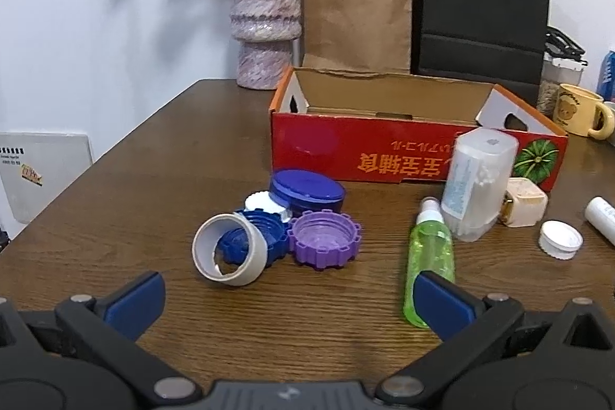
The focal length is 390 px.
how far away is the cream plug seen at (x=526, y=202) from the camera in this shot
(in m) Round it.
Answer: About 0.31 m.
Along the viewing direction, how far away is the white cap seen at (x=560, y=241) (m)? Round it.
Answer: Depth: 0.27 m.
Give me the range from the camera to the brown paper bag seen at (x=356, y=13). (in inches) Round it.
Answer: I'd estimate 26 in.
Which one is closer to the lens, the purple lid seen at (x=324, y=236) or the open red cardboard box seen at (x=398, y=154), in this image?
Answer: It looks like the purple lid is nearer.
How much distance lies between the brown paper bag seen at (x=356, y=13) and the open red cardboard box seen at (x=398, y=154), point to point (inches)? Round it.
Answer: Best guess: 16 in.
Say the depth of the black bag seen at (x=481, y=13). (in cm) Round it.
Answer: Maybe 59 cm.
